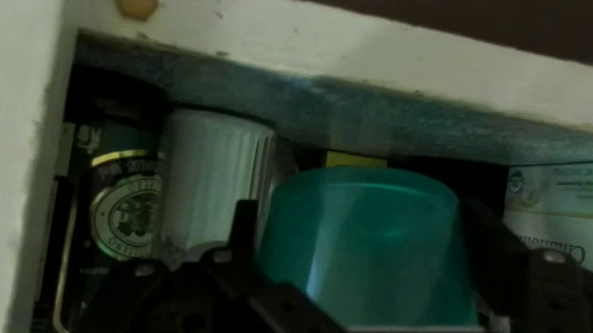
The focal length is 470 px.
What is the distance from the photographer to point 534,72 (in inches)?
6.35

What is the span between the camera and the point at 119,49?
0.460 feet

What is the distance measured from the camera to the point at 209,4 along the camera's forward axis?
134 mm

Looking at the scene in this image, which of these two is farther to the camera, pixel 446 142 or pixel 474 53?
pixel 446 142

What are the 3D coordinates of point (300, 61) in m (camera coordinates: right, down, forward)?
(0.001, -0.031, 0.140)

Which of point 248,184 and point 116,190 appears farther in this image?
point 248,184

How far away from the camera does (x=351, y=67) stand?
14.4 cm

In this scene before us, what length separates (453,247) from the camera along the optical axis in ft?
0.52

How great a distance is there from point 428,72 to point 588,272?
71mm

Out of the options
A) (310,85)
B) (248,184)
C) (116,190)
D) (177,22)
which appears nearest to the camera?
(177,22)

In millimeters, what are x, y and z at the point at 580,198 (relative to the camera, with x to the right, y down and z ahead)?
(135, 16, 234)

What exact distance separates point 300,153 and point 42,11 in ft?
0.82

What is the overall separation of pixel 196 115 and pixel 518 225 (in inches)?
7.50

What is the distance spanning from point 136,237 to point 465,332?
0.13 m

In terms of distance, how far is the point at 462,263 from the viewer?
6.24 inches

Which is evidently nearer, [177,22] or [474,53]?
[177,22]

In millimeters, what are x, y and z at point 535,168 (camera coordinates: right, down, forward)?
(132, 1, 271)

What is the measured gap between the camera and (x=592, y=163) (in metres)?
0.23

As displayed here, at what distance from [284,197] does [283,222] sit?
0.01 meters

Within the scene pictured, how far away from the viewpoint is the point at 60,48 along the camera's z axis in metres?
0.11

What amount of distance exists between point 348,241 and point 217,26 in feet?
0.26

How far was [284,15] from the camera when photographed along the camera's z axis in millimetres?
139

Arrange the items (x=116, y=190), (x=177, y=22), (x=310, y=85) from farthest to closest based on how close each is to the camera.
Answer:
(x=116, y=190) → (x=310, y=85) → (x=177, y=22)
